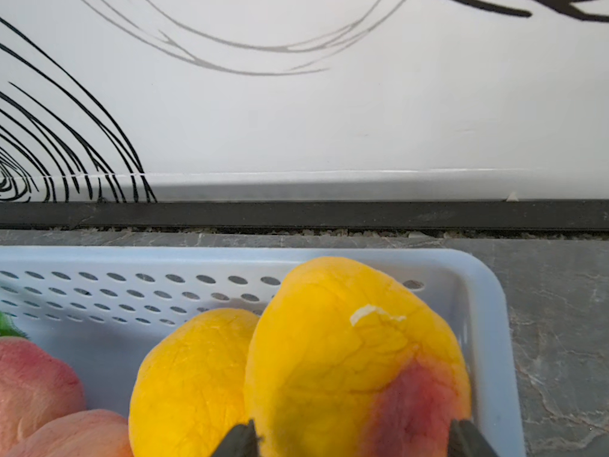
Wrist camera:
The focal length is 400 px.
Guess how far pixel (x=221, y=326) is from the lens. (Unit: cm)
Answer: Along the camera's viewing axis, pixel (x=221, y=326) is 17.3 centimetres out.
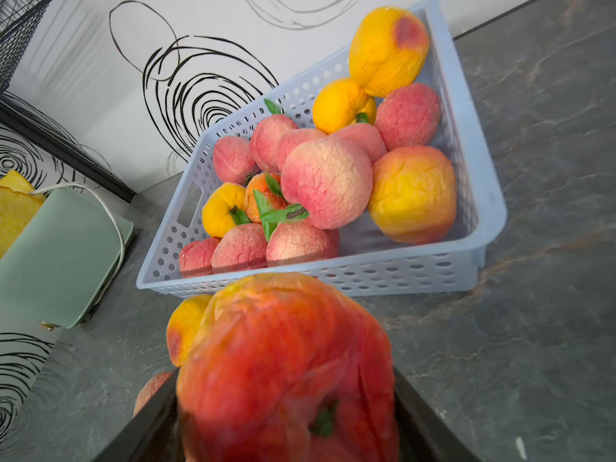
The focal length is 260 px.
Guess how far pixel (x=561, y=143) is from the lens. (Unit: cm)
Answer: Along the camera's viewing axis, pixel (x=561, y=143) is 21.8 centimetres out.
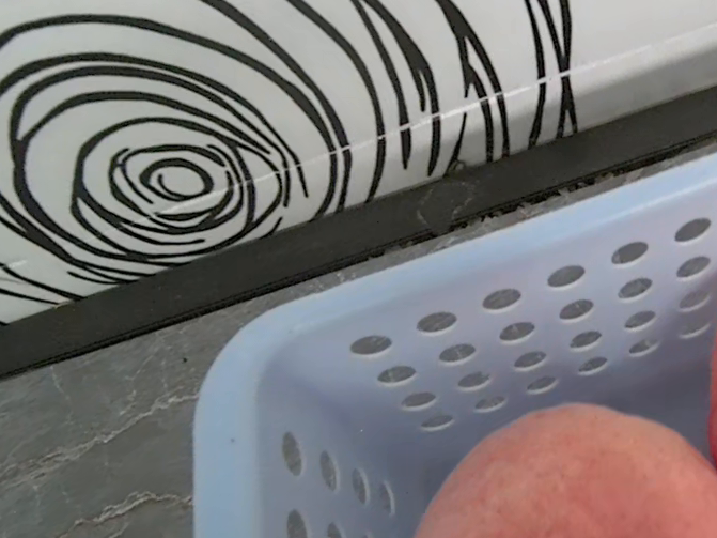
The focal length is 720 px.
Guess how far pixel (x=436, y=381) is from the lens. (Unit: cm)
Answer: Along the camera's viewing axis, pixel (x=436, y=381) is 17.8 centimetres out.
